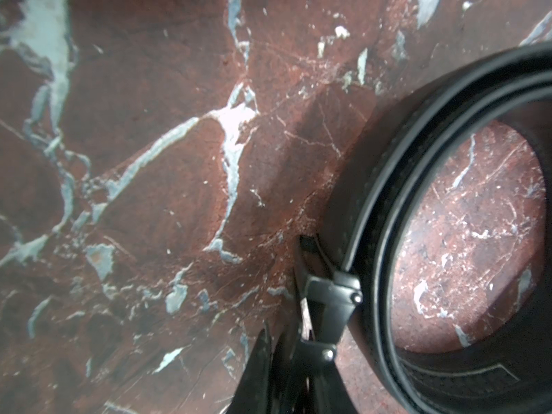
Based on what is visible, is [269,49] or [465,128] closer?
[465,128]

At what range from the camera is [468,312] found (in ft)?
0.389

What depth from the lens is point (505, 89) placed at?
6.4 cm

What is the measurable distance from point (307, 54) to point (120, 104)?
0.235ft

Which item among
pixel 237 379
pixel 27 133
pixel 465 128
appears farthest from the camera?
pixel 237 379

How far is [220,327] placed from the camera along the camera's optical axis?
0.106m

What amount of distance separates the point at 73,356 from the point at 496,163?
0.675 ft

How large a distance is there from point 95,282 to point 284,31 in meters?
0.118

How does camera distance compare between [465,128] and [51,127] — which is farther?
[51,127]

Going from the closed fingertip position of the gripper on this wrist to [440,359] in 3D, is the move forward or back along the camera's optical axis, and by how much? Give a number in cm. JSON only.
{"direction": "forward", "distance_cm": 2.2}

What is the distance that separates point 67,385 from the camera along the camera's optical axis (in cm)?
10.3

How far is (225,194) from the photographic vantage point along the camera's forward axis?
0.096 meters

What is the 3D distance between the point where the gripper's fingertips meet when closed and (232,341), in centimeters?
2.9

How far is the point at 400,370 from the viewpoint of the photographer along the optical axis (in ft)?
0.253

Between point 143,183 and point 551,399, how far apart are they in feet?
0.640

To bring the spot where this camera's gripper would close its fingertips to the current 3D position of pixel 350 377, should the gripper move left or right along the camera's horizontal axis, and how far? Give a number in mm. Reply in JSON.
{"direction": "right", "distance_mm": 32}

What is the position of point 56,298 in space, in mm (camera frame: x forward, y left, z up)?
(97, 86, -34)

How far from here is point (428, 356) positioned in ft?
0.388

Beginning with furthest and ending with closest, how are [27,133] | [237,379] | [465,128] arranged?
[237,379] > [27,133] > [465,128]

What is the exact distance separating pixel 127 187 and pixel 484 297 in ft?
0.587

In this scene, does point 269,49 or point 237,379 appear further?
point 237,379

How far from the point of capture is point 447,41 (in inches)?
3.68

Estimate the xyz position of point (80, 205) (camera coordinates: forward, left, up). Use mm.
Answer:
(92, 73, 0)

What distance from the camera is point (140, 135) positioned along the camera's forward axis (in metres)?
0.089

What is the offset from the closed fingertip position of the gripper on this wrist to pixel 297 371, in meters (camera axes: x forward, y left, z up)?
(-0.030, 0.000, 0.006)

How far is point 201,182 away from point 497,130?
136 millimetres

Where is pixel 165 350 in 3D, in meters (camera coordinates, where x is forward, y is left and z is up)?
(0.105, 0.048, -0.059)
